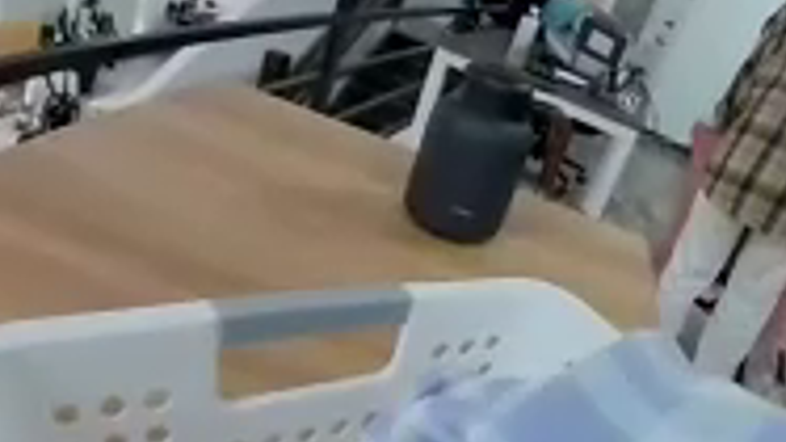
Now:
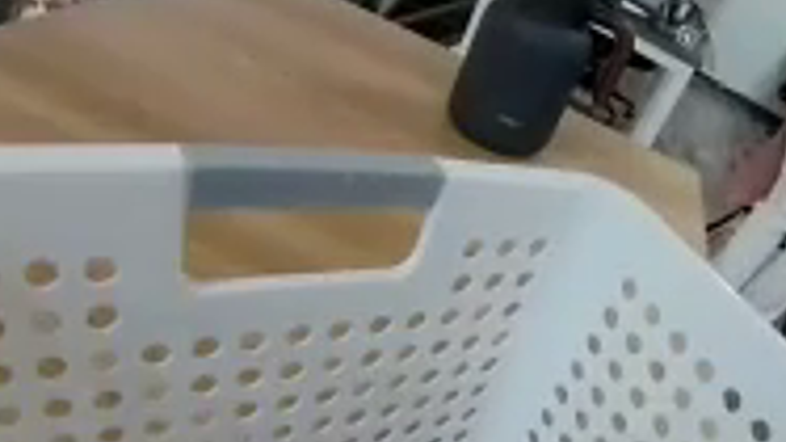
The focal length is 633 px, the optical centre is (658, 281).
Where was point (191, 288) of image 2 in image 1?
[224, 406]
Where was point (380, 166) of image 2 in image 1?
[362, 297]
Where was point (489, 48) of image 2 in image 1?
[438, 149]
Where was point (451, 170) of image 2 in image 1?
[417, 292]
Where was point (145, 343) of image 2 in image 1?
out of view
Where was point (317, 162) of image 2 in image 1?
[313, 301]
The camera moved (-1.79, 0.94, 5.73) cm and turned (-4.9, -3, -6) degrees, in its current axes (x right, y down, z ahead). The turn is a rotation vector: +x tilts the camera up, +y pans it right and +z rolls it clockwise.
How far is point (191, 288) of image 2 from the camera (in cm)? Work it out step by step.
Match in image 1: (224, 406)
Lens distortion: too large to triangulate
Depth ~ 15.4 cm
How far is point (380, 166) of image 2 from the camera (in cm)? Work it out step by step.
Match in image 1: (362, 297)
Lens distortion: too large to triangulate
Depth ~ 18.2 cm
